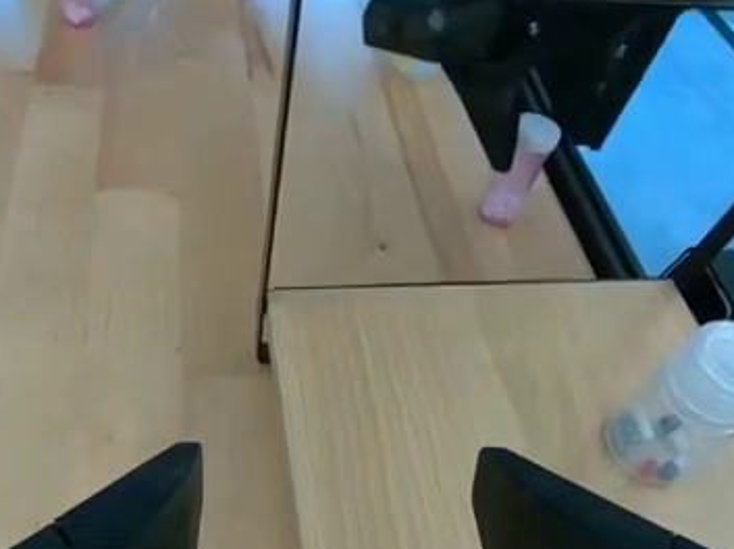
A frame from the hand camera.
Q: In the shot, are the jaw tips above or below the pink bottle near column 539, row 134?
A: Below
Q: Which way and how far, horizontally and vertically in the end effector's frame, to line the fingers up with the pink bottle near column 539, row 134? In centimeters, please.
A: 12.6 centimeters to the right and 4.8 centimeters up
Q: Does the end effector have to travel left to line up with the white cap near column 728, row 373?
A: No
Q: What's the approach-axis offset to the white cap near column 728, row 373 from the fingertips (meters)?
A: 0.106 meters
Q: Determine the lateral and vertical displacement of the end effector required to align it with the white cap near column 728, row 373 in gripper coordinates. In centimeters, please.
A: 13.4 centimeters to the right and 2.1 centimeters down
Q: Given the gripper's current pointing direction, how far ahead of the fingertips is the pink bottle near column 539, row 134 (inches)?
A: 11.0 inches
